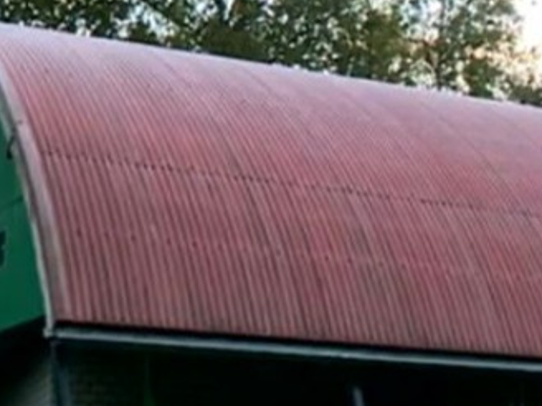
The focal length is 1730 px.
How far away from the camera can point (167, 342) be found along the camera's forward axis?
13.5 metres

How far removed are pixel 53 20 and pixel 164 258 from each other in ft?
83.1

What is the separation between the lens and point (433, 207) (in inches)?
637

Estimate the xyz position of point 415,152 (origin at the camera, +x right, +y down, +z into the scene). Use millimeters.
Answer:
(1419, -494, 17000)

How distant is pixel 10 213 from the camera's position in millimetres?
16621

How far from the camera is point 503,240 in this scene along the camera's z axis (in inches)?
640

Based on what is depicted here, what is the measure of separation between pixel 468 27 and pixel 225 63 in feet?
88.6

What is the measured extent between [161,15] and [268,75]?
21631 mm

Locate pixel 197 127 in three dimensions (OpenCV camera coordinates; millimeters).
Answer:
(-662, -676, 15727)

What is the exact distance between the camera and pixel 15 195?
16489 millimetres

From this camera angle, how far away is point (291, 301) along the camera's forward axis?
46.9 ft

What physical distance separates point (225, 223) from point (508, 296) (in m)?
2.79

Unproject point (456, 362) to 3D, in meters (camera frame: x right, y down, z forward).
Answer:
(1.60, 1.37, 14.84)

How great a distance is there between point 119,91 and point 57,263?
2.80m

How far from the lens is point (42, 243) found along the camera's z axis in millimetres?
13631

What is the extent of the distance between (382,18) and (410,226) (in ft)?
83.1

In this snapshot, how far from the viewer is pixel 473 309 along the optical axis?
15263 mm

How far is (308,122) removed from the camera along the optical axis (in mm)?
16772
